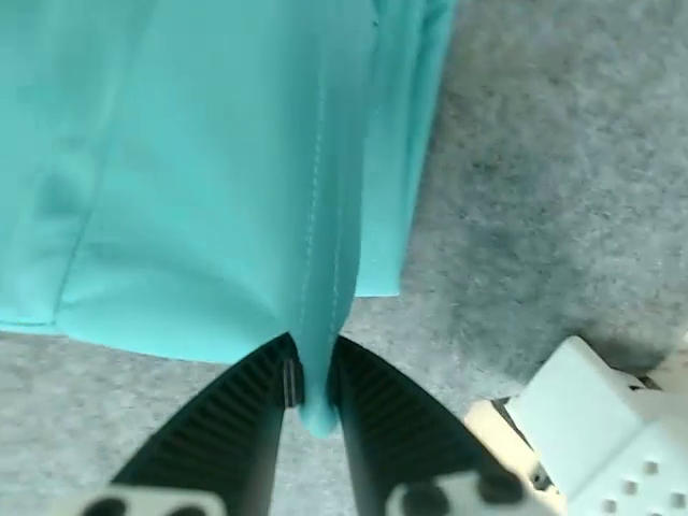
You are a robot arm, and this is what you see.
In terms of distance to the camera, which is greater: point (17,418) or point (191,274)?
point (17,418)
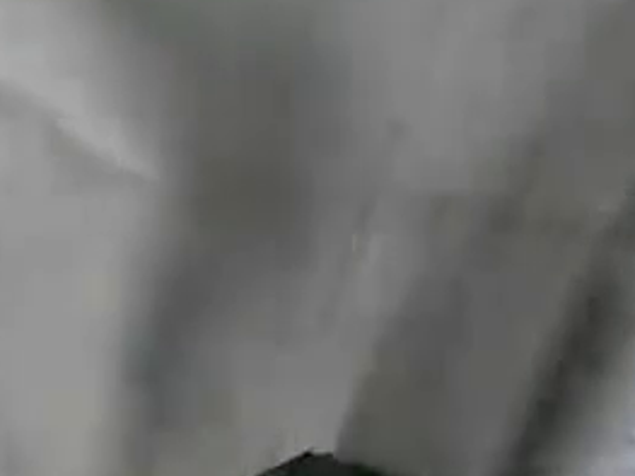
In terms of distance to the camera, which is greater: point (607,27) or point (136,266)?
point (136,266)
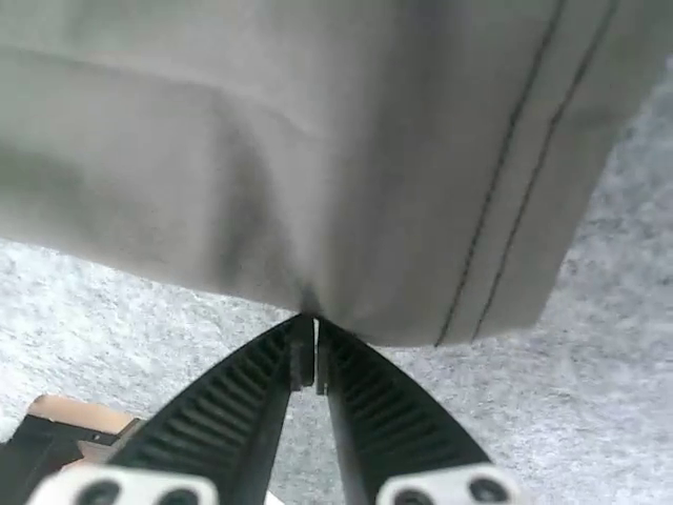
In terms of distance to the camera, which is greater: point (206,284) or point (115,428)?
point (115,428)
